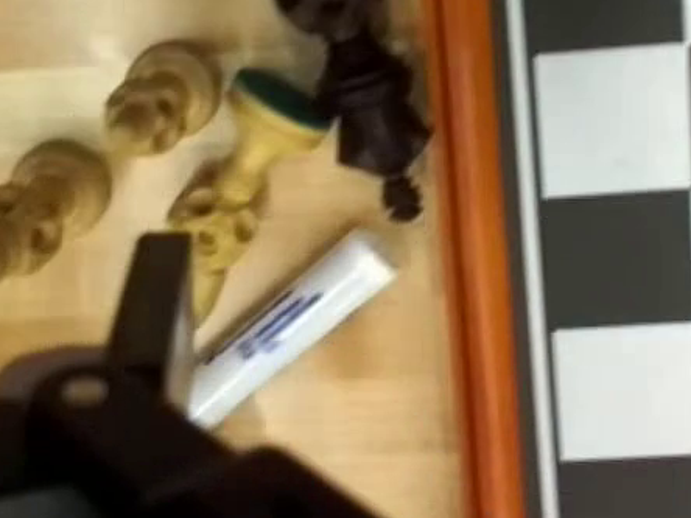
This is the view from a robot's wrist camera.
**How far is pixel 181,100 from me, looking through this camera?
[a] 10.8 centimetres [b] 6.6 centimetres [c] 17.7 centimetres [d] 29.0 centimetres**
[d] 29.0 centimetres

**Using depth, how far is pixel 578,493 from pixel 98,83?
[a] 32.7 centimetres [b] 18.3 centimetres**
[b] 18.3 centimetres

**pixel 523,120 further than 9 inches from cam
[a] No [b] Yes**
[b] Yes

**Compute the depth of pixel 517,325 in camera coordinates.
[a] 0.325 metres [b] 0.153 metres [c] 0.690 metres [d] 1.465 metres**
[a] 0.325 metres

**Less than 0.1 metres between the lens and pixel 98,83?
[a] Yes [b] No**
[b] No

